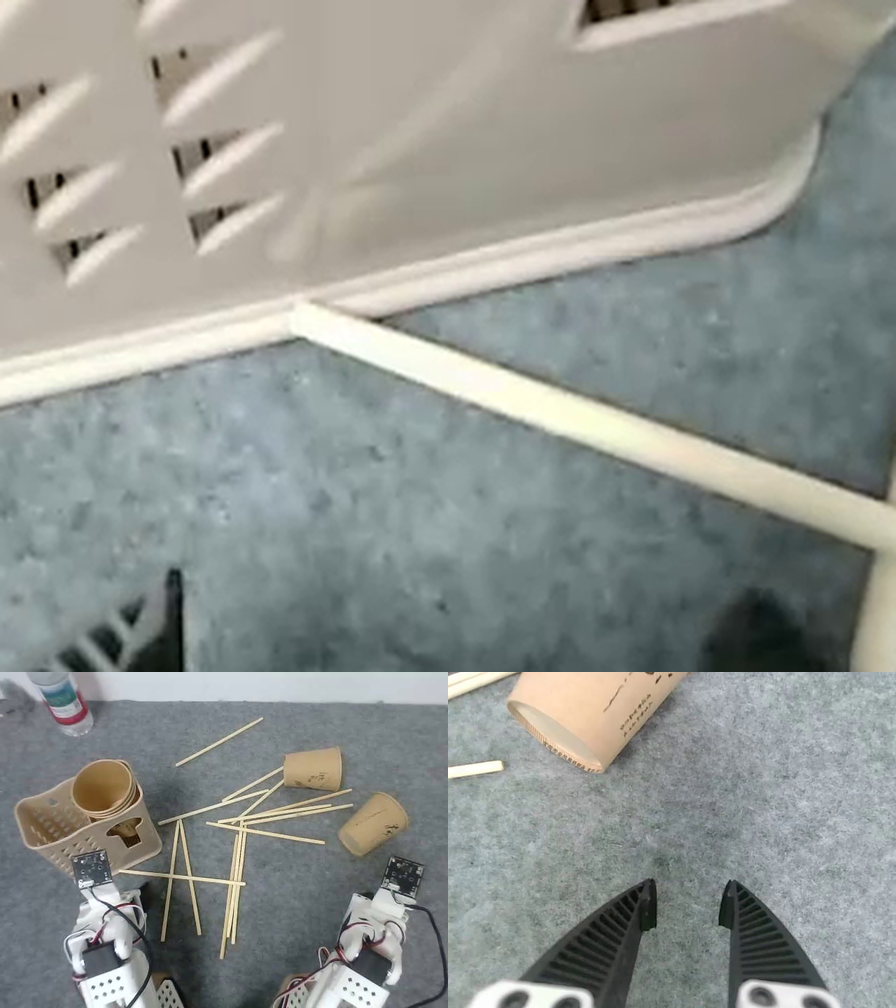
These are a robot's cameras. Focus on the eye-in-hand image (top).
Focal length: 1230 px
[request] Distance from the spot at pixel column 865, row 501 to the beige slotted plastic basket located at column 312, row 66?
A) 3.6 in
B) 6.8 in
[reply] A) 3.6 in
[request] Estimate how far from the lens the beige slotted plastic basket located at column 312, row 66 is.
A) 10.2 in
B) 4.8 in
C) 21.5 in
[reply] B) 4.8 in
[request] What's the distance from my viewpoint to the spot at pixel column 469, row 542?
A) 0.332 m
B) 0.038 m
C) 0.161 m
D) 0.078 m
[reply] C) 0.161 m
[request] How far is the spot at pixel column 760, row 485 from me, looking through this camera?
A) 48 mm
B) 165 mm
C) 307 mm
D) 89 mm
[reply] B) 165 mm
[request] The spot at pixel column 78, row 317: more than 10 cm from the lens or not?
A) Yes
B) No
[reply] A) Yes
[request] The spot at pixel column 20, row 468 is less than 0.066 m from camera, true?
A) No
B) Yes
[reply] A) No
